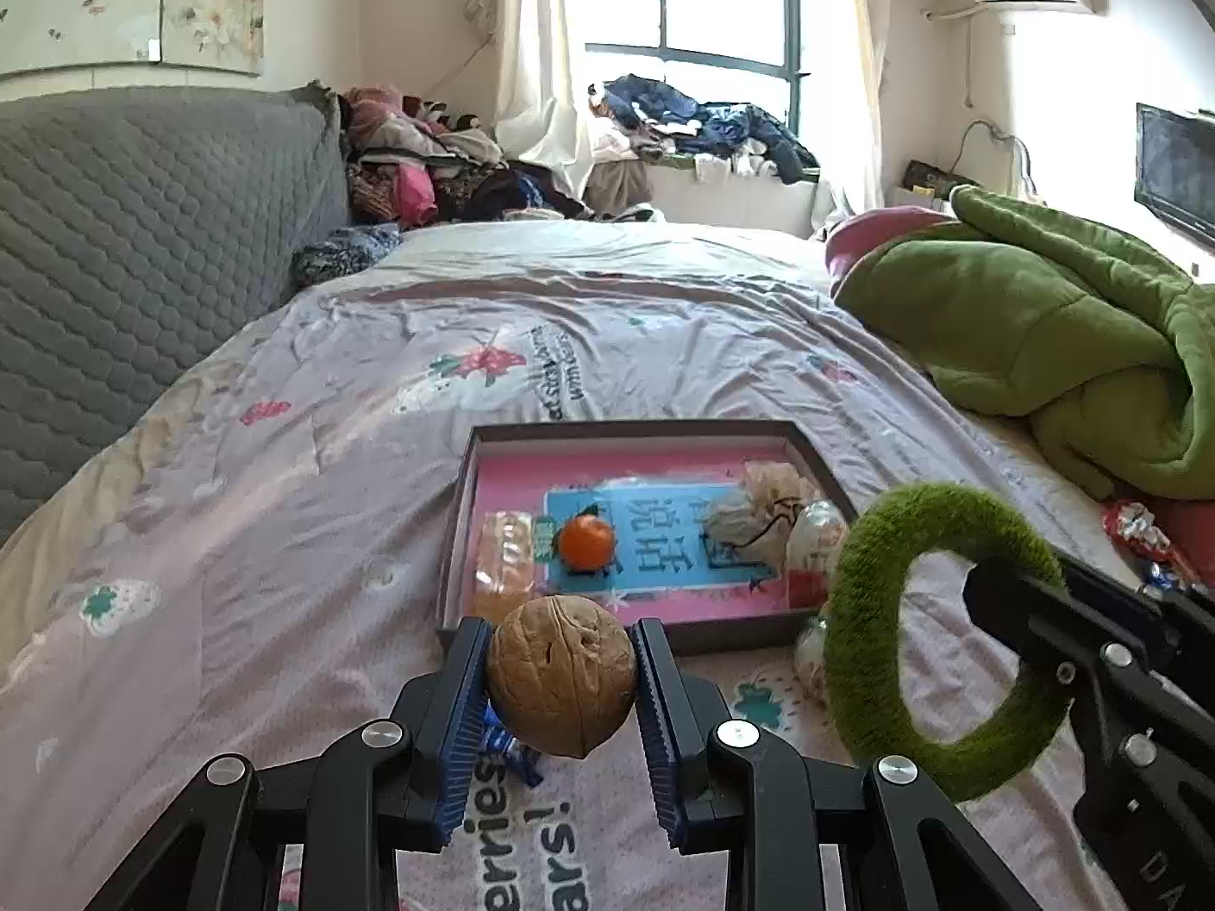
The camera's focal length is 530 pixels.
(1) which way must the foil egg travel sideways to end up centred in the photo?
Solution: left
(2) If the shallow dark box at 633,433 stays put, does the foil egg need a nudge closer to the camera or farther from the camera to meet it?
Solution: farther
(3) Is the brown walnut over 7 cm wide? Answer yes or no.
Solution: no
(4) In comparison with the blue wrapper, is the foil egg positioned left or right in the photo?
Solution: right
